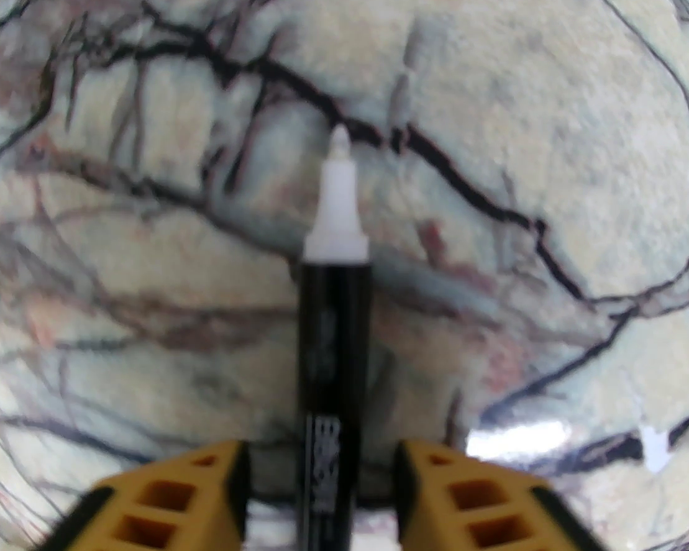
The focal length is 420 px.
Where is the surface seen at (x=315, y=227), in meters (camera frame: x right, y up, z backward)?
(-0.006, 0.010, -0.082)

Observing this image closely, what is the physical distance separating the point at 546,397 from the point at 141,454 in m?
0.110

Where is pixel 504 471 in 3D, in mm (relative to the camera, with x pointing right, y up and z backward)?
(32, -40, -72)

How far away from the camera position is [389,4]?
8.2 centimetres

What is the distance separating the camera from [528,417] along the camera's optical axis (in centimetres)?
9.5

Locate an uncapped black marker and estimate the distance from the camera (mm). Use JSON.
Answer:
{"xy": [333, 332], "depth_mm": 79}

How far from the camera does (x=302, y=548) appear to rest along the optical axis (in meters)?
0.087

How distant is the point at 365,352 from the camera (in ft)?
0.271

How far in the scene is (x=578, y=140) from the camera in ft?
0.282

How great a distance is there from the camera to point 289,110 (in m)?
0.086

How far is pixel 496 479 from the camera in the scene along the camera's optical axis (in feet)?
0.226

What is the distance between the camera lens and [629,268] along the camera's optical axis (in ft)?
0.294

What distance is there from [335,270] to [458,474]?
0.157 feet

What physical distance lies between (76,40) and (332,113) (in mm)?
79

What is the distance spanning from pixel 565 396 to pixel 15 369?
0.162 m
